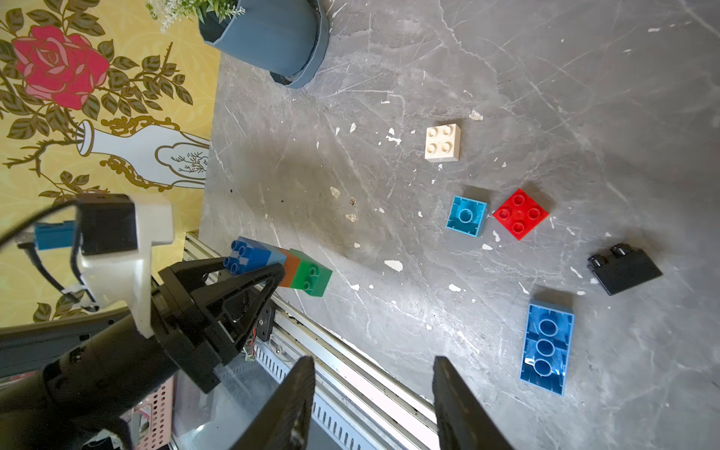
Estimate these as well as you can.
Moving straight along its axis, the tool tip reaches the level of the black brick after 8.7 cm.
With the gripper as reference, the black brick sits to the right.
